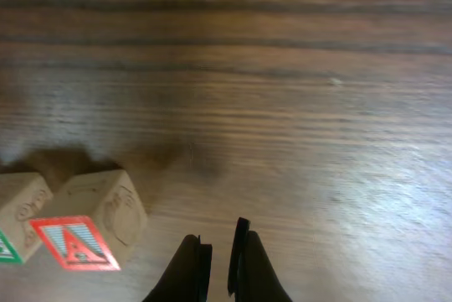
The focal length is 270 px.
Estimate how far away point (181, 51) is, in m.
0.092
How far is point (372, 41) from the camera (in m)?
0.080
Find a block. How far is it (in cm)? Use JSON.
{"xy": [89, 226], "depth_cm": 9.6}
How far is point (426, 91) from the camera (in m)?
0.084
